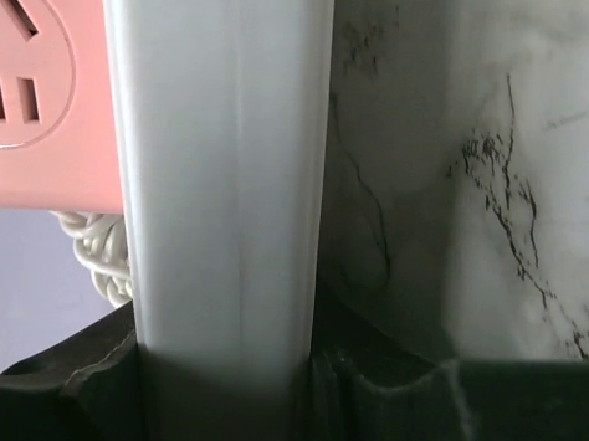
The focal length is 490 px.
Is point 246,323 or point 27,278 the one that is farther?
point 27,278

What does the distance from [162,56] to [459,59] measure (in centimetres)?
5.7

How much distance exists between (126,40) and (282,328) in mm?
49

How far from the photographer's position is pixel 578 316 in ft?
0.27

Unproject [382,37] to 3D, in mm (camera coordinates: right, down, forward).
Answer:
(19, -41, 109)

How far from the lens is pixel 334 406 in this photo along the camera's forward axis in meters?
0.07

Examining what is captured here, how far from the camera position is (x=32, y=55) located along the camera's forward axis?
7.9cm

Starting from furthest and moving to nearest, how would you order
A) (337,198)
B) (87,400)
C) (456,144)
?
(337,198)
(456,144)
(87,400)

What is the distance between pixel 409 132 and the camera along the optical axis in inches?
4.22

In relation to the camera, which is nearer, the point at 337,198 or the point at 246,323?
the point at 246,323

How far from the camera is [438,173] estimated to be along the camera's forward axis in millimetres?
102

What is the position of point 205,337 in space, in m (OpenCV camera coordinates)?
(-0.014, 0.019, 0.078)

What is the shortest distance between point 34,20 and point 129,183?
1.34 inches

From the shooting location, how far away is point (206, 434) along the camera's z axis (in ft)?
0.29

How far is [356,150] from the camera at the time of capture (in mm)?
125

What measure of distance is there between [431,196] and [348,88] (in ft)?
0.12

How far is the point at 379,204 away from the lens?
0.12 metres

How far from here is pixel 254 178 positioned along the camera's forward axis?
6.8 cm

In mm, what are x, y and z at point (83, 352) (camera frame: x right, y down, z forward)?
(-35, 22, 80)

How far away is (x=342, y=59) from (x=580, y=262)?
0.235 feet

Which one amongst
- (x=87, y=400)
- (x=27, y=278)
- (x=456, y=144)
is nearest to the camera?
(x=87, y=400)

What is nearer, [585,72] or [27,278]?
[585,72]

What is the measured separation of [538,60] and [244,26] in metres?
0.05
